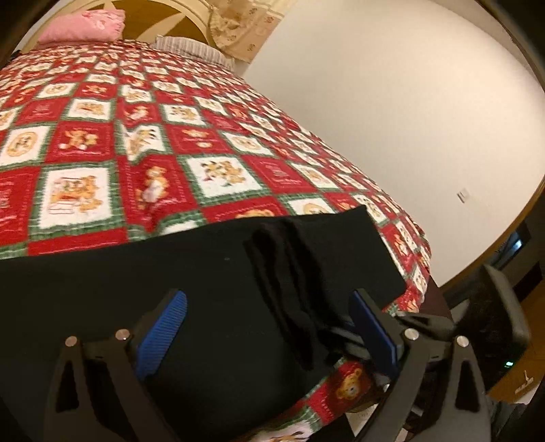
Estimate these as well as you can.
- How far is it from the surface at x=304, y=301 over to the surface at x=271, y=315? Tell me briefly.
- That's roughly 0.029 m.
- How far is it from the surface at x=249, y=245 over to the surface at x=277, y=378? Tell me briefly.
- That's roughly 0.105 m.
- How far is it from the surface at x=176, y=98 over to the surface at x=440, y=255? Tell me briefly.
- That's roughly 1.682 m.
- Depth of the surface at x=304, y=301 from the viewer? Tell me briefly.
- It's roughly 0.155 m from the lens.
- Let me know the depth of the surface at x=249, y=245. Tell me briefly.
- 0.166 m from the camera.
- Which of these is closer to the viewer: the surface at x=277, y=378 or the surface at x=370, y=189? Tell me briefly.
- The surface at x=277, y=378, I think.
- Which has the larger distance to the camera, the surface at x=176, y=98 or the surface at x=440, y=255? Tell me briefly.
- The surface at x=440, y=255, it's more distant.
